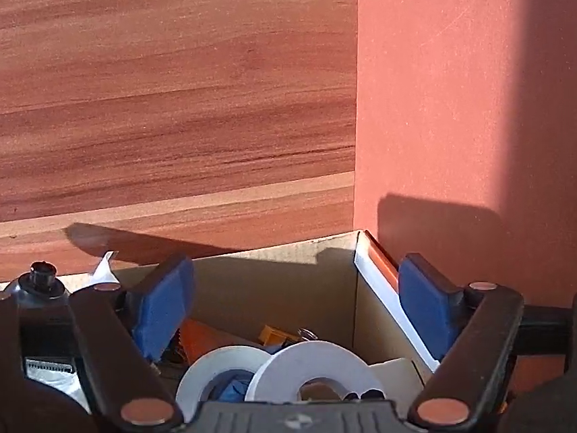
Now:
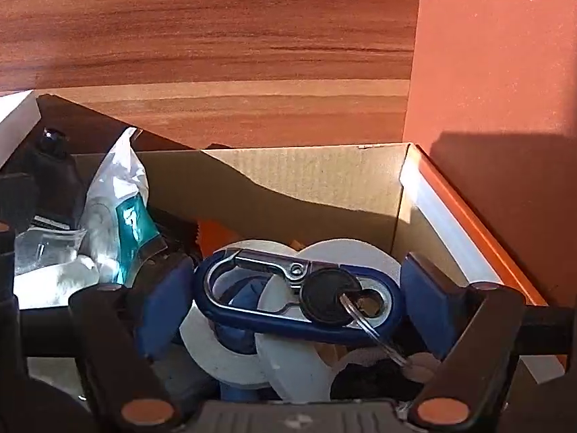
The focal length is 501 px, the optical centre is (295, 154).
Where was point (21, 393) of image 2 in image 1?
on the gripper
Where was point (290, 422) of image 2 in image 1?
on the gripper
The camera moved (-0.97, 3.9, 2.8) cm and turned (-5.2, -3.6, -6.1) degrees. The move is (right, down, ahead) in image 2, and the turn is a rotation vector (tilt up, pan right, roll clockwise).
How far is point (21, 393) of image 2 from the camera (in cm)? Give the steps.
Match in image 1: it moves with the camera, so can't triangulate
Estimated depth ≈ 5.5 cm
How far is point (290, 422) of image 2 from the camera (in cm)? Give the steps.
Match in image 1: it moves with the camera, so can't triangulate
Estimated depth ≈ 5.7 cm
